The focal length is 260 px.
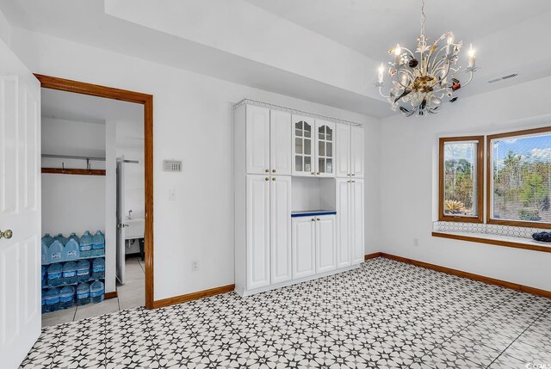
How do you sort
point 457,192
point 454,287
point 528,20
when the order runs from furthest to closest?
1. point 457,192
2. point 454,287
3. point 528,20

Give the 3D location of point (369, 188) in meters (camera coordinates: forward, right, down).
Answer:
(4.65, 1.67, 0.08)

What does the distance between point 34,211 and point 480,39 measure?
4.70 metres

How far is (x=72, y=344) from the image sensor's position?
2.05 metres

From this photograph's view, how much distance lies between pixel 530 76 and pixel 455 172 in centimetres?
149

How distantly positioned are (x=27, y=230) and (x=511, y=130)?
5411 mm

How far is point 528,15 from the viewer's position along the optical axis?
2.62 meters

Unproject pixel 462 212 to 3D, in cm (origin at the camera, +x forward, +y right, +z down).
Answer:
(404, 288, 44)

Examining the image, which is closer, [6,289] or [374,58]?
[6,289]

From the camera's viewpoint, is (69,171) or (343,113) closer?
(69,171)

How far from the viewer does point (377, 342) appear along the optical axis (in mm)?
2057

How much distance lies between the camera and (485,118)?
354 centimetres

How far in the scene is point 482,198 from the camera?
384 cm

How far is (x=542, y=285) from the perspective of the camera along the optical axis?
3.04 metres

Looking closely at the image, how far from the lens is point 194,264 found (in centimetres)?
290

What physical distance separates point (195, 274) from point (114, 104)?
2222mm

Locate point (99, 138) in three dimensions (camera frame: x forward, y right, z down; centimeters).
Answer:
(391, -262, -68)

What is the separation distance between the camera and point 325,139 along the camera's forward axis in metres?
3.63

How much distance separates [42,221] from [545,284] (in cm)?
618

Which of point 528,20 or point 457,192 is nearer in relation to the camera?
point 528,20

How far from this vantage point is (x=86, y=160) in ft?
12.5

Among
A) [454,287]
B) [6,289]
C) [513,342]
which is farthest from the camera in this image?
[454,287]

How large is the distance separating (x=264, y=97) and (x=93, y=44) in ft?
6.05
